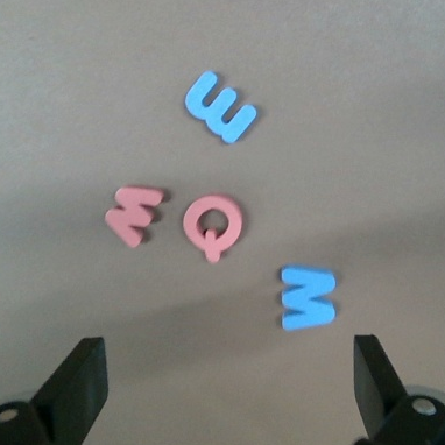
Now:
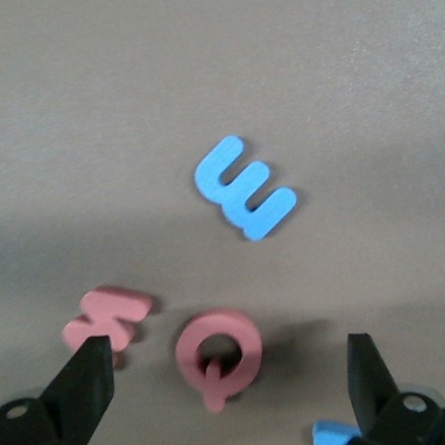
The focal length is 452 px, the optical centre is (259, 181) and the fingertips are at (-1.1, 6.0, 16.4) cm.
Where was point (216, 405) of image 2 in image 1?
[214, 258]
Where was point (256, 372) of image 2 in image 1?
[239, 233]
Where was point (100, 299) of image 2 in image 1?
[128, 193]
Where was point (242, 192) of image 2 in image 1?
[219, 110]
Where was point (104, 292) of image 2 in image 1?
[130, 188]
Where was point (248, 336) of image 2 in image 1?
[232, 210]
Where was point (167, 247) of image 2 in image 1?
[170, 153]
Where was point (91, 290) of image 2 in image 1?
[121, 187]
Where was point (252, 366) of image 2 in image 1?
[236, 229]
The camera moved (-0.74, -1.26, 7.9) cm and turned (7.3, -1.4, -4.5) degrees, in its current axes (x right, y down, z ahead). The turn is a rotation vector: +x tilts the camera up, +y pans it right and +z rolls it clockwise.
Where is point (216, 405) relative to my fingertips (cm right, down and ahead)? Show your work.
Match in image 1: (214, 258)
Lens distortion: small
Corrected for the turn = (214, 258) rotated by (-7.3, 1.4, 4.5) degrees = (216, 315)
Disparity in y = 315 - 405 = -90 px
Pixels from centre = 315 - 181 = 134 px
Depth = (focal length · move down - pixels from centre · move ahead) / disparity = (452 · (-1.26) - 134 · 7.9) / (-90) = (-569.52 - 1058.6) / (-90) = -1628.12 / (-90) = 18.1 cm
Right of the camera ≈ -1.8 cm
Down from the camera ≈ 9.1 cm
From the fingertips = (right, down, depth) - fingertips = (-1.8, 9.1, 18.1) - (-1.1, 6.0, 16.4) = (-0.7, 3.1, 1.7) cm
Between the fingers? no
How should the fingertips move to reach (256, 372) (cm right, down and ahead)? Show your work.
Match in image 1: (239, 233)
Lens distortion: small
Corrected for the turn = (239, 233) rotated by (-7.3, 1.4, 4.5) degrees = (243, 291)
Disparity in y = 291 - 372 = -81 px
Pixels from centre = 291 - 181 = 110 px
Depth = (focal length · move down - pixels from centre · move ahead) / disparity = (452 · (-1.26) - 110 · 7.9) / (-81) = (-569.52 - 869) / (-81) = -1438.52 / (-81) = 17.8 cm
Right of the camera = (x - centre x) · depth / focal length = (256 - 259) · 17.8 / 452 = -0.1 cm
Down from the camera = (y - centre y) · depth / focal length = (372 - 181) · 17.8 / 452 = 7.5 cm
From the fingertips = (right, down, depth) - fingertips = (-0.1, 7.5, 17.8) - (-1.1, 6.0, 16.4) = (1.0, 1.5, 1.4) cm
Between the fingers? maybe
